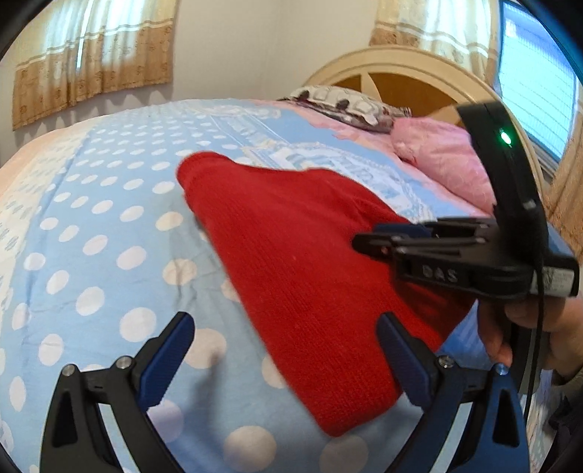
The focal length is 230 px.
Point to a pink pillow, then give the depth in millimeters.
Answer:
[443, 163], 493 millimeters

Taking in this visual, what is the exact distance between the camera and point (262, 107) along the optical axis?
0.807 metres

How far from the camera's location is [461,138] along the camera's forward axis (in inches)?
19.41

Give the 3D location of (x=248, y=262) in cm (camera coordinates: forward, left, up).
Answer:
(13.9, 2.7, -1.6)

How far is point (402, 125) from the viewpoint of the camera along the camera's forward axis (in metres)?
0.565

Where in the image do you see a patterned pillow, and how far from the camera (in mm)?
(342, 108), 889 mm

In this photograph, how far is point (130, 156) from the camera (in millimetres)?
325

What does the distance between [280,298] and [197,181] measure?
14.3cm

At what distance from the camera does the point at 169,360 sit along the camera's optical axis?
0.241 feet

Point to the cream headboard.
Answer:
(409, 70)

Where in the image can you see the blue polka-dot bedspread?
(104, 238)

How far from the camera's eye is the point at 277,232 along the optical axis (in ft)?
0.491

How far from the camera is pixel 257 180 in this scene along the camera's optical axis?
0.218 metres

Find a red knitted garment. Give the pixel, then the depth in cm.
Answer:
(309,271), 13.1 cm

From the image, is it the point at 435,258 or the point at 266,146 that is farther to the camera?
the point at 266,146

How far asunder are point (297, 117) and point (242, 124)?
0.300 meters

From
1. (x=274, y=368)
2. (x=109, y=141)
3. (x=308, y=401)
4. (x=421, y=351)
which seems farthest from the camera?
(x=109, y=141)

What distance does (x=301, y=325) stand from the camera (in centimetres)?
11.0

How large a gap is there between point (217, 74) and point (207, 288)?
2.034 m

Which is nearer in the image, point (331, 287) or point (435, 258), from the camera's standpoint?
point (435, 258)

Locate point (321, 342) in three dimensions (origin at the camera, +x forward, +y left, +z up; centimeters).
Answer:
(10.3, -1.5, -5.2)

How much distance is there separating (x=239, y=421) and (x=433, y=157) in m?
0.669
